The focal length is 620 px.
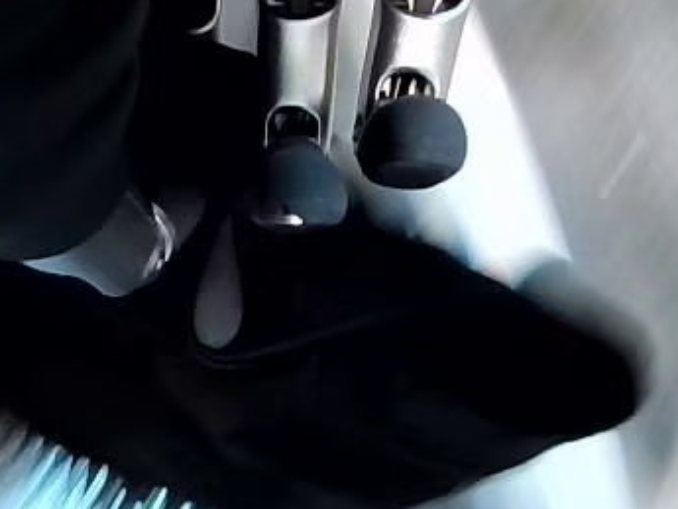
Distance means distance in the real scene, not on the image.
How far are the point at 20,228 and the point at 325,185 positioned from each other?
0.196 feet

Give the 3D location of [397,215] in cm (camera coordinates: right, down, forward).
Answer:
(1.4, -1.0, 16.1)

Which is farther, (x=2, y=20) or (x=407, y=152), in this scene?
(x=407, y=152)

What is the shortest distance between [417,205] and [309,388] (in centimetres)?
5.7

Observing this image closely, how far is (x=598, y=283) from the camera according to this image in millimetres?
227

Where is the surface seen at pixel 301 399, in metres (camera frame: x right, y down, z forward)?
(-0.008, 0.032, 0.137)

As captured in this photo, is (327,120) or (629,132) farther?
(629,132)

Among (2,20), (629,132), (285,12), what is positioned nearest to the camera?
(2,20)

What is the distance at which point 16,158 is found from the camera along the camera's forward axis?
63 millimetres

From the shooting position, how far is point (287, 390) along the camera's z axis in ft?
0.45

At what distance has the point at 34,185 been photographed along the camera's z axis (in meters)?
0.07

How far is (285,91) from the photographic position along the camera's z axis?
0.12 m

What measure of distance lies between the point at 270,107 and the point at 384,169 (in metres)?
0.03

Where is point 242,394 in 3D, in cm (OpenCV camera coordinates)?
(-2.2, 3.2, 13.8)

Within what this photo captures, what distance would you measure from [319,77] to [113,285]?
0.06 metres

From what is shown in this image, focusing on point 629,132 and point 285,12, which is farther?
point 629,132

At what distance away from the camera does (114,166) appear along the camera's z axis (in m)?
0.08

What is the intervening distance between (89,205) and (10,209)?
0.042ft

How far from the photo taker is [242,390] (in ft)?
0.45

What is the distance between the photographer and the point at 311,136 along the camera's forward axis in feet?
0.42

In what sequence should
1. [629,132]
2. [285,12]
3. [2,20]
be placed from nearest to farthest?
[2,20] < [285,12] < [629,132]

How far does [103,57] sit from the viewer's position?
6.4 centimetres

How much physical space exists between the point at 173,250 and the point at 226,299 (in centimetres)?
2.2
